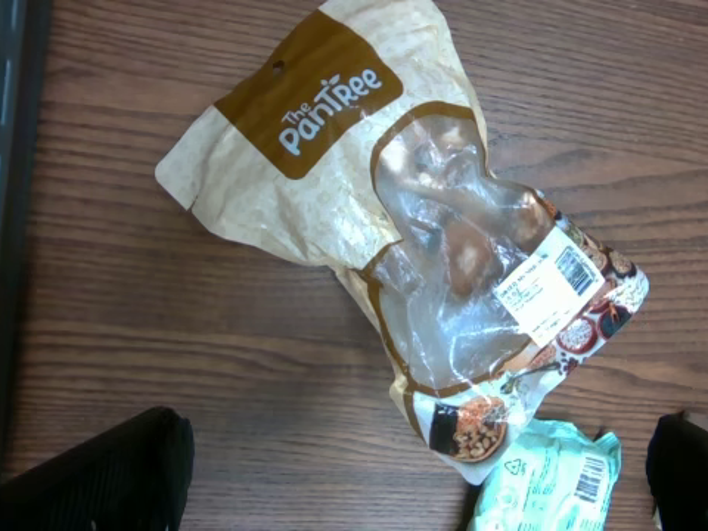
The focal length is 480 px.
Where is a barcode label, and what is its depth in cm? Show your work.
Pixel: (593, 471)
Edges: (584, 501), (598, 459)
Size in the image = sqrt((598 - 584)^2 + (501 - 459)^2) = 44 px
Actual size ≈ 2.4 cm
Depth = focal length * actual size / size in the image = 480 * 2.4 / 44 = 26.2 cm
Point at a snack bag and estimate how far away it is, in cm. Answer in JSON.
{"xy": [323, 168], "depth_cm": 20.0}
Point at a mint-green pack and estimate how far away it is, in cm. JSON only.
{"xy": [553, 477], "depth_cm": 25.9}
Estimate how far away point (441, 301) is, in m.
0.228
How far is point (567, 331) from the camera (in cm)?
24.2
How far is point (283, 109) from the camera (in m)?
0.206
